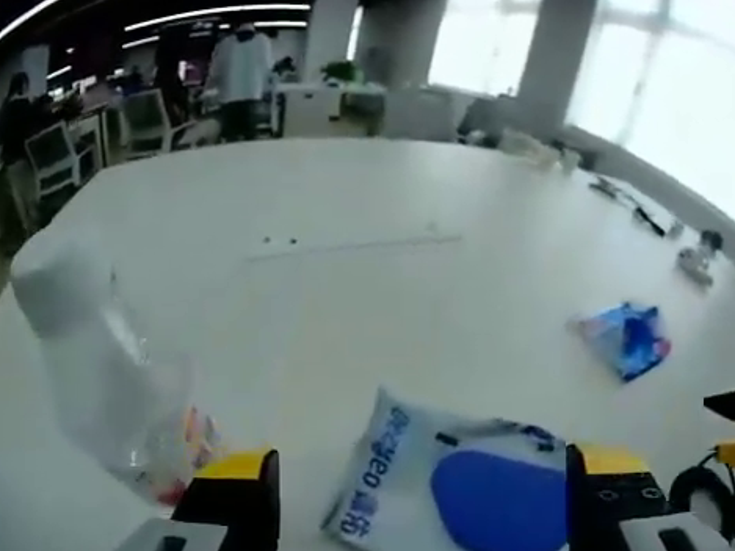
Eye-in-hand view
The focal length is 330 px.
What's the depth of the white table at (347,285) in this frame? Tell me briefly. The camera is 343 millimeters from the white table at (347,285).
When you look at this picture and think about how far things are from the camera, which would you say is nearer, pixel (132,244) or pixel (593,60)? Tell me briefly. It's pixel (132,244).
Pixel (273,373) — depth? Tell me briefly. About 244 millimeters.
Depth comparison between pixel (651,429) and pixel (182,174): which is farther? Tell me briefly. Looks like pixel (182,174).
